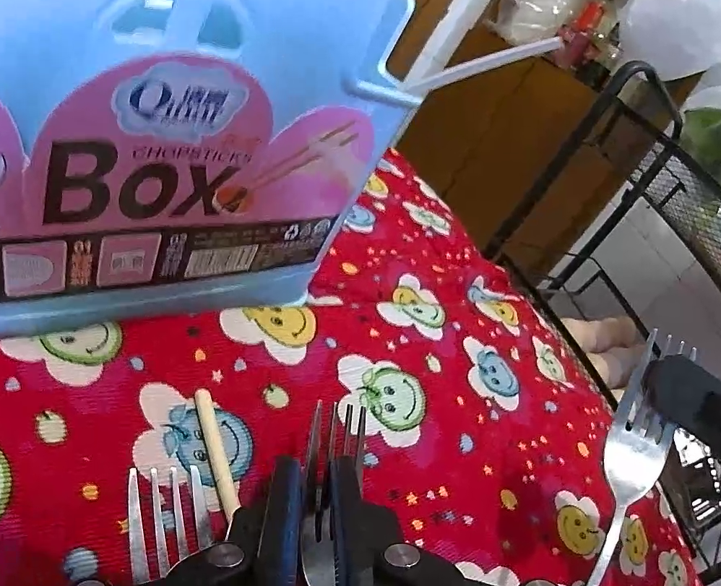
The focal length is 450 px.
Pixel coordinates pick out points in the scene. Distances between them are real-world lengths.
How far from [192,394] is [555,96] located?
37.52 inches

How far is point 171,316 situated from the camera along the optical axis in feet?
0.46

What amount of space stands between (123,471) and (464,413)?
137mm

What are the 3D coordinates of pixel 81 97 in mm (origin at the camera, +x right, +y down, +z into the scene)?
(-57, -44, 75)

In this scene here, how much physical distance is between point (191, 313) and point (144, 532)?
7.7 centimetres

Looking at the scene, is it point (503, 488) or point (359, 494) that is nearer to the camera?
point (359, 494)

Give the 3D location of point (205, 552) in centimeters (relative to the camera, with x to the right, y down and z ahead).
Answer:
(-2.9, 4.9, 7.2)

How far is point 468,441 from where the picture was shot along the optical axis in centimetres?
17.5

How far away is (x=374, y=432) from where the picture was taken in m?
0.15

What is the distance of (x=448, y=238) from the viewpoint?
1.091 feet

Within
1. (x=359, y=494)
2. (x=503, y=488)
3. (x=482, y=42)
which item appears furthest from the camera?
(x=482, y=42)

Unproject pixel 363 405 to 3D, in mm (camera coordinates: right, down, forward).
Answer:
(1, 41, 159)

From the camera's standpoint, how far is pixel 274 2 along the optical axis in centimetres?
8.7

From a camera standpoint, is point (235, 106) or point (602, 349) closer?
point (235, 106)

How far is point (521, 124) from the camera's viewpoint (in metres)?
0.90

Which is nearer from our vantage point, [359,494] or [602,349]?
[359,494]

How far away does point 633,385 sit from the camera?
0.13 m

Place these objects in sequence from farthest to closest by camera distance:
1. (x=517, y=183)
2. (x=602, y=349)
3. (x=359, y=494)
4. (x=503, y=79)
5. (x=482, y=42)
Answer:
(x=482, y=42) > (x=503, y=79) > (x=517, y=183) > (x=602, y=349) > (x=359, y=494)

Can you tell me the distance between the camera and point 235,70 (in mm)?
95

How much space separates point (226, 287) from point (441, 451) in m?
0.10

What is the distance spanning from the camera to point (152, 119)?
3.56 inches

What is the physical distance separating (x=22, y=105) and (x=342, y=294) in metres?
0.17

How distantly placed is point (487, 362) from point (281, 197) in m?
0.14
